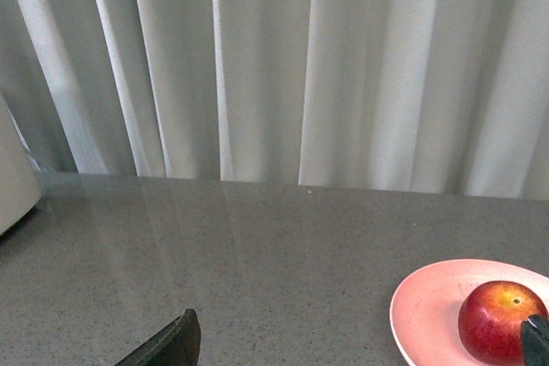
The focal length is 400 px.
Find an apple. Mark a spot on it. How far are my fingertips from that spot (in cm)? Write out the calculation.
Where the fingertips would meet: at (354, 326), depth: about 10.2 cm
Apple: at (493, 312), depth: about 35.6 cm
Ahead = object depth - fingertip depth = 35.6 - 10.2 = 25.4 cm
Right of the fingertips: about 14.6 cm
Down from the fingertips: about 4.1 cm
Total distance = sqrt(ahead^2 + right^2 + down^2) = sqrt(25.4^2 + 14.6^2 + 4.1^2) = 29.6 cm
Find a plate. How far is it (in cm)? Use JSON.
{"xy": [424, 339], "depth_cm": 41.5}
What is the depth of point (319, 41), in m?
0.598
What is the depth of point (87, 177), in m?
0.804
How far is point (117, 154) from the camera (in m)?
0.799
